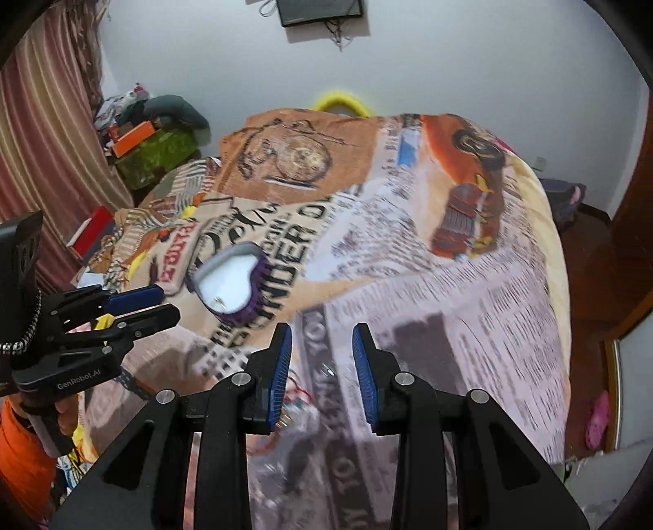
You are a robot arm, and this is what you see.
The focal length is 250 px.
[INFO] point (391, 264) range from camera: 26 cm
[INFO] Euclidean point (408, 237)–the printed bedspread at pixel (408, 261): 5 cm
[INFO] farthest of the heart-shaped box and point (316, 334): the heart-shaped box
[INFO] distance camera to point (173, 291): 32 cm
